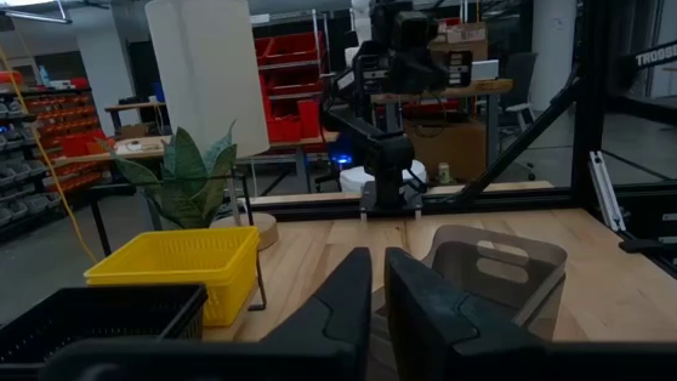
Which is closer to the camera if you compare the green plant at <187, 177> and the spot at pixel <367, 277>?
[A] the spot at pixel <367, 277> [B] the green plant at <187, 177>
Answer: [A]
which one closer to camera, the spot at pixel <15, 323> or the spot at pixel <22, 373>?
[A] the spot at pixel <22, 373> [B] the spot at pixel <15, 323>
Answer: [A]
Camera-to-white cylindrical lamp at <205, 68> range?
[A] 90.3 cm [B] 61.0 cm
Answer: [B]
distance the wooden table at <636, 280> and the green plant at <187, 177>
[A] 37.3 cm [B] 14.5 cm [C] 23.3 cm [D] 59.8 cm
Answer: [D]
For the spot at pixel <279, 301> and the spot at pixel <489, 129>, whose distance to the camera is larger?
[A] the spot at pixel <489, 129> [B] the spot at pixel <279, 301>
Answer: [A]
